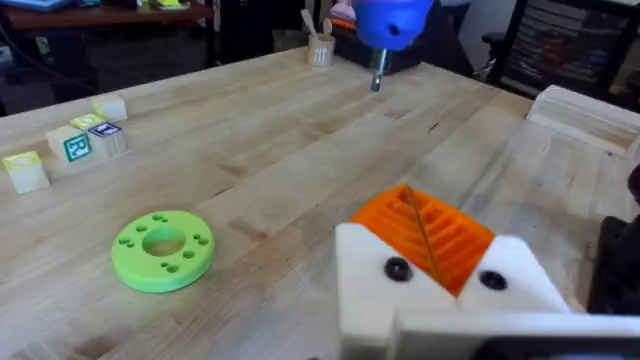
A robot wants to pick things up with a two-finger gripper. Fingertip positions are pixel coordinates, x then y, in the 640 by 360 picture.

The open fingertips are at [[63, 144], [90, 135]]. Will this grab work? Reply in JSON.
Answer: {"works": false, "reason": "too_narrow"}

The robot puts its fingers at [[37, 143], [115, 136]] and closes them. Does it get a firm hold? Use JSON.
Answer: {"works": false, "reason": "slips"}

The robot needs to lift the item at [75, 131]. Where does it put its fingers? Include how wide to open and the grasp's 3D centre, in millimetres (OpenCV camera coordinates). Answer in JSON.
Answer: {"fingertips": [[85, 159], [135, 137]], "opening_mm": 71, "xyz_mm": [-267, -46, 474]}

